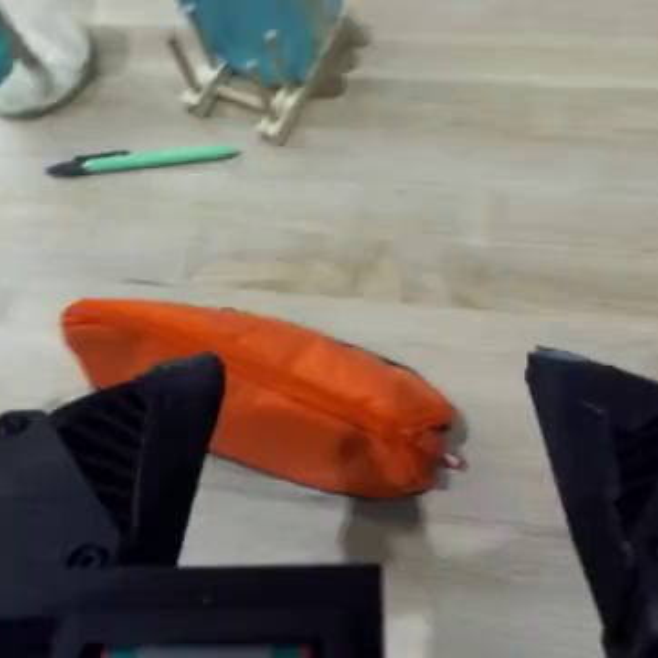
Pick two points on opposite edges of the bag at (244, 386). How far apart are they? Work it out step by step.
Physical span ≈ 22.2 cm
Edges: (61, 325), (446, 453)
Span in the image = √((446 − 61)² + (453 − 325)²) = 406 px
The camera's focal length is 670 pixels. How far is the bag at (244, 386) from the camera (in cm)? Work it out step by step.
Distance = focal length × physical span ÷ span in the image = 670 × 22.2 ÷ 406 = 36.6 cm
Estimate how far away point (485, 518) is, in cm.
39.1
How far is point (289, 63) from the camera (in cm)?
47.1
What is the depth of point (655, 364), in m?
0.411
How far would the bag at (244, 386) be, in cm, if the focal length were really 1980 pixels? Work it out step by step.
Distance = focal length × physical span ÷ span in the image = 1980 × 22.2 ÷ 406 = 108.3 cm
